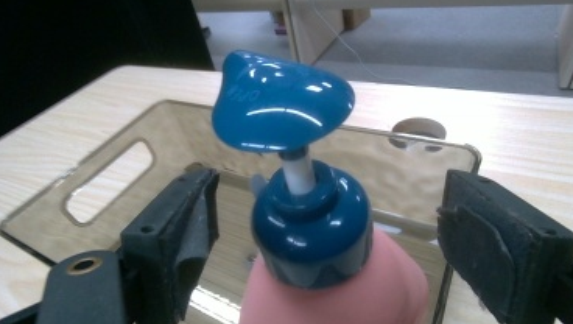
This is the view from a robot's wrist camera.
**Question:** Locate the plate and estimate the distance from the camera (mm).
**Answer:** No plate visible

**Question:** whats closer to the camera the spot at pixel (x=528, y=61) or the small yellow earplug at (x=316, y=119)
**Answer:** Not found

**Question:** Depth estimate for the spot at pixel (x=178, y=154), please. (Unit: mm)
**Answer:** 335 mm

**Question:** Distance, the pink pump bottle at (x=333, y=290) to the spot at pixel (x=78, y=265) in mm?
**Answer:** 69 mm

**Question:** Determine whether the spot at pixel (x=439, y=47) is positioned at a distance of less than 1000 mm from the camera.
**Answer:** No

